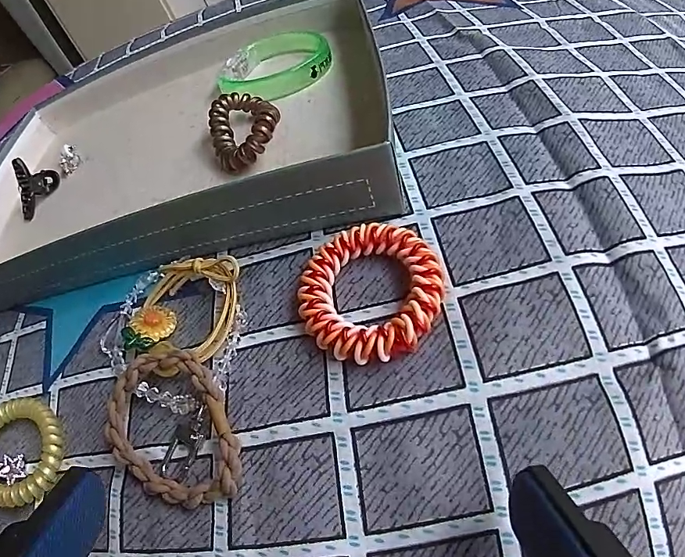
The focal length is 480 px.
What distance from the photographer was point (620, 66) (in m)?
0.228

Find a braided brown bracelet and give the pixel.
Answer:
(174, 435)

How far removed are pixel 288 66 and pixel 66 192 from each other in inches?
6.71

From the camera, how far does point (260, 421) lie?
15.2 cm

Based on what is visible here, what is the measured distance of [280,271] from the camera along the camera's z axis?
0.627 feet

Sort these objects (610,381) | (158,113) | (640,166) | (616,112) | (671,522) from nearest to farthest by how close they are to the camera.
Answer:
(671,522) → (610,381) → (640,166) → (616,112) → (158,113)

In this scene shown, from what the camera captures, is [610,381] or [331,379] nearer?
[610,381]

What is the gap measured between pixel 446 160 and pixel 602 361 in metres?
0.111

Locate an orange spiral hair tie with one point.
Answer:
[370,294]

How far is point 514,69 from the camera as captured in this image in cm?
23.7

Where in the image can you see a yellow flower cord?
(194, 302)

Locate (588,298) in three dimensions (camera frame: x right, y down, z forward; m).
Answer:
(0.084, 0.005, 0.149)

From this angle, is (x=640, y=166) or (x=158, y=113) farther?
(x=158, y=113)

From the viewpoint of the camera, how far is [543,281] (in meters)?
0.158

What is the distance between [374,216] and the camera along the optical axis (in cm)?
19.3

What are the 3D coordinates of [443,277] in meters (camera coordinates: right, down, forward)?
(0.035, -0.001, 0.163)

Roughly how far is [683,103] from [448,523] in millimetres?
239

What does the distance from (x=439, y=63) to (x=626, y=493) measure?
23.9 cm

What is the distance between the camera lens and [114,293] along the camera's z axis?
0.211 meters

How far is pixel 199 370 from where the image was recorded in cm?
15.6
